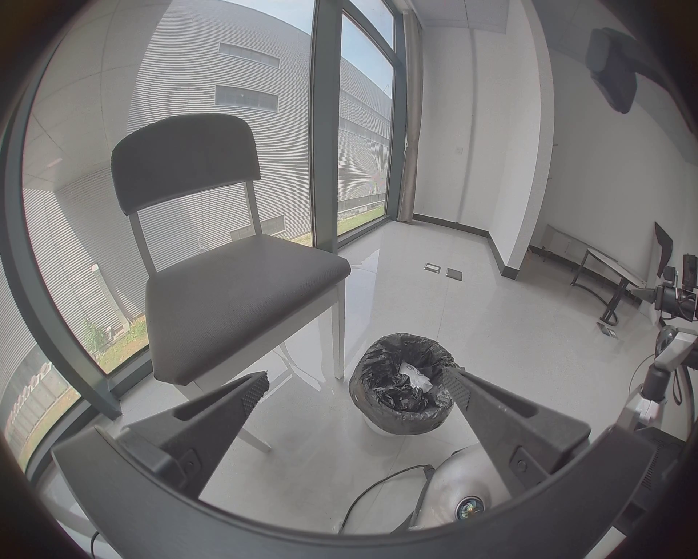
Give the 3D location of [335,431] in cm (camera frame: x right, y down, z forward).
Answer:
(-3.9, 43.7, 45.4)

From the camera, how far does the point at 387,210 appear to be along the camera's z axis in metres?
2.463

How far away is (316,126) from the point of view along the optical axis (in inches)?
36.73

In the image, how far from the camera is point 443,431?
440 mm

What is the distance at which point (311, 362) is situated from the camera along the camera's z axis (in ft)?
2.154

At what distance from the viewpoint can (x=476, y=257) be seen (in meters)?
1.586

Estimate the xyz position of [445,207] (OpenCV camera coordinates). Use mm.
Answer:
(1345, -1029, 2357)

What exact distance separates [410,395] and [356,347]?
0.386m

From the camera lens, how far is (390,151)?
2059 millimetres

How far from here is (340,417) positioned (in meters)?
0.492

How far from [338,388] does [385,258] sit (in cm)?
106.6

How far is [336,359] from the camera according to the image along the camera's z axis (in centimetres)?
54.5

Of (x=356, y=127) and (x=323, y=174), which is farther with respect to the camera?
(x=356, y=127)

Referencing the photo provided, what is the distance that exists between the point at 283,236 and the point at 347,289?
51.4cm

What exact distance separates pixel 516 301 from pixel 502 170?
1892 mm

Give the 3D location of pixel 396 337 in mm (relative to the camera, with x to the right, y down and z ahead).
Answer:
(123, 148, 471)

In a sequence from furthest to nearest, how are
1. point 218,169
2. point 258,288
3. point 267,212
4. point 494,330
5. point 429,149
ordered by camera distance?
point 429,149 > point 267,212 > point 494,330 > point 218,169 > point 258,288

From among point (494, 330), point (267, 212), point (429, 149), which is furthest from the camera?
point (429, 149)

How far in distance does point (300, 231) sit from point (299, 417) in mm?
1070

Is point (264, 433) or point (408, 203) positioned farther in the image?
point (408, 203)

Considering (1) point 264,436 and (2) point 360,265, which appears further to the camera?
(2) point 360,265

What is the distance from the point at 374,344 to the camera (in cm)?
44.7

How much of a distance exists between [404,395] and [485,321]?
0.778 m
